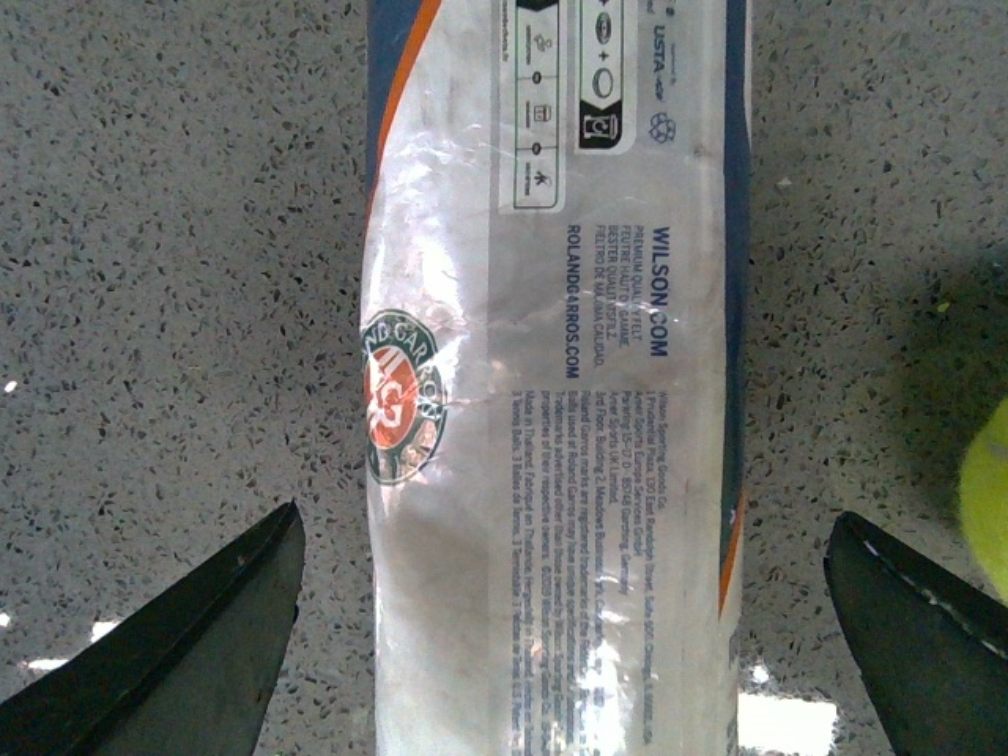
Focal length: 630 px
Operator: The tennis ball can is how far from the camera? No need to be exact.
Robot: 0.09 m
